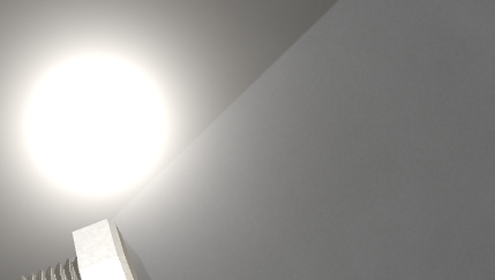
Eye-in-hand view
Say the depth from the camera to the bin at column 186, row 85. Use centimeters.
12 cm

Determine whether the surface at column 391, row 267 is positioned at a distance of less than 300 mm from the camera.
yep

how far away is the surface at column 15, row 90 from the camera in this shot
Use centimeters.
11 cm

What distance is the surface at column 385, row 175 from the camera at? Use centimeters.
13 cm

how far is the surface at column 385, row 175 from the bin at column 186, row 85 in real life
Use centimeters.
5 cm

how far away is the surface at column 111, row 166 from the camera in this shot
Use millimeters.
117 mm

